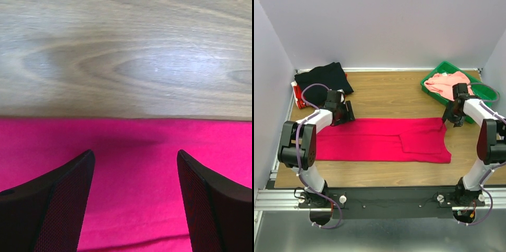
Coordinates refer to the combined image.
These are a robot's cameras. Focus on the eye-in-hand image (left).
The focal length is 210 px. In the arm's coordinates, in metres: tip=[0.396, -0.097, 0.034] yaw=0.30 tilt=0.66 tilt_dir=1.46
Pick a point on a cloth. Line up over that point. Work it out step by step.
Cloth: at (136, 173)
Where the gripper would land: (129, 147)
Error right in the picture ≈ 0.005 m
Error up in the picture ≈ -0.024 m
Picture right, in the arm's axes = (cos(yaw), sin(yaw)) = (cos(0.30), sin(0.30)) = (0.955, 0.296)
Picture up, in the arm's axes = (-sin(yaw), cos(yaw)) = (-0.296, 0.955)
Move = error right × picture right + error up × picture up = 0.005 × (0.955, 0.296) + (-0.024) × (-0.296, 0.955) = (0.012, -0.021) m
New position = tip + move = (0.396, -0.097) + (0.012, -0.021) = (0.408, -0.118) m
Length of the move = √(0.012² + (-0.021)²) = 0.024 m
Lined up before moving (within 0.02 m)? 0.024 ≥ 0.02, so no
